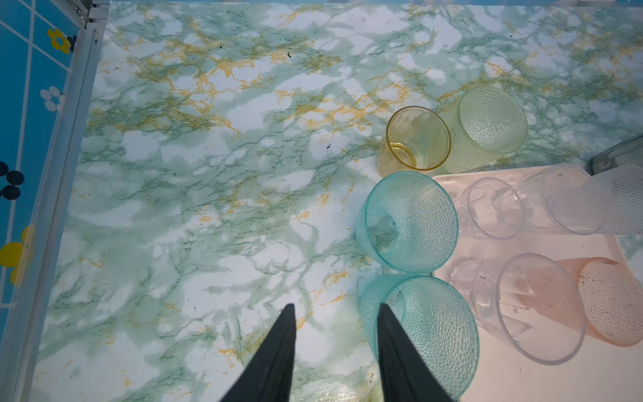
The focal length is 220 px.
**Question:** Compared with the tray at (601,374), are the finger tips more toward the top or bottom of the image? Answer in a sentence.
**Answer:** The finger tips are nearer the top of the image than the tray at (601,374).

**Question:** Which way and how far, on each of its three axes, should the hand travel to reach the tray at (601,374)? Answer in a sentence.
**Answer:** To touch the tray at (601,374), the robot must shift its gripper 12.7 inches right, 8.9 inches down and 3.2 inches forward.

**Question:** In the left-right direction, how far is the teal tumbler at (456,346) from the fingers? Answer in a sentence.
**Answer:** To line the gripper up with the teal tumbler at (456,346), it needs to move 3.8 inches right.

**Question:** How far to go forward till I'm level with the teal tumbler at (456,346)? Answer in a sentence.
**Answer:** The axial distance from the jaws to the teal tumbler at (456,346) is 1.7 inches.

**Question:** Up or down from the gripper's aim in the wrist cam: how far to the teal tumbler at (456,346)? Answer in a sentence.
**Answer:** Relative to where the jaws point in the wrist view, the teal tumbler at (456,346) is 3.9 inches down.

